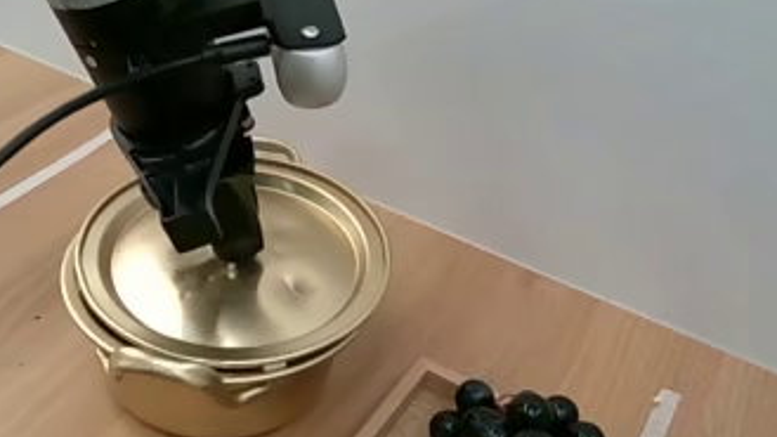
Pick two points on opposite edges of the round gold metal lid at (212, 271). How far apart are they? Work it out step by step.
Real size ≈ 16.6 cm
Edge pixels: (83, 295), (385, 240)
Size in the image = sqrt((385 - 83)^2 + (295 - 240)^2) = 307 px
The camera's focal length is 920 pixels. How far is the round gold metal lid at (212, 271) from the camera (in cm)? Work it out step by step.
Depth = focal length * real size / size in the image = 920 * 16.6 / 307 = 49.7 cm
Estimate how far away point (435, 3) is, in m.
0.571
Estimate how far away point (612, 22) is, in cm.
51.6
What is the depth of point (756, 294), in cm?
55.5
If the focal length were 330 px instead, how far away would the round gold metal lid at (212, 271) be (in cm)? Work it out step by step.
Depth = focal length * real size / size in the image = 330 * 16.6 / 307 = 17.8 cm
